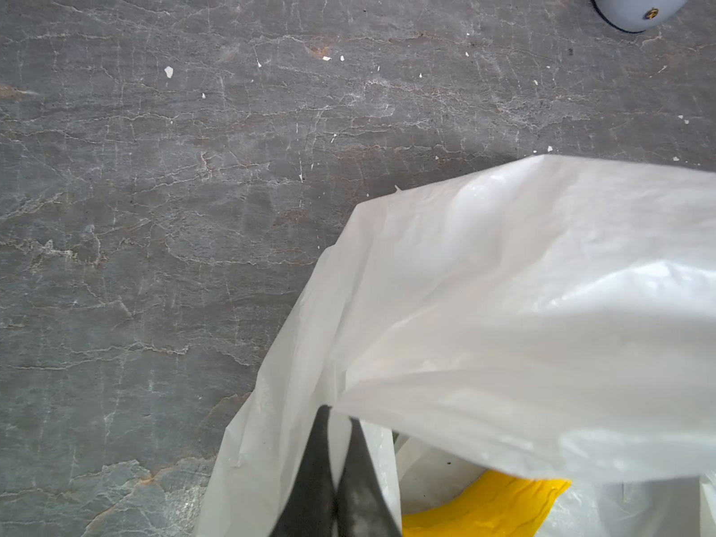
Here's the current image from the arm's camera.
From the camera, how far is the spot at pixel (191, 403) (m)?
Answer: 0.180 metres
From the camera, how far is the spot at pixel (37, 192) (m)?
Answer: 0.186 metres
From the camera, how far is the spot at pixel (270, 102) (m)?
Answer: 0.237 metres
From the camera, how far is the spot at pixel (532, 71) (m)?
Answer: 0.305 metres
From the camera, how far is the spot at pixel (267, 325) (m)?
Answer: 0.199 metres
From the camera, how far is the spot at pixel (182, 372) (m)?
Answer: 0.183 metres
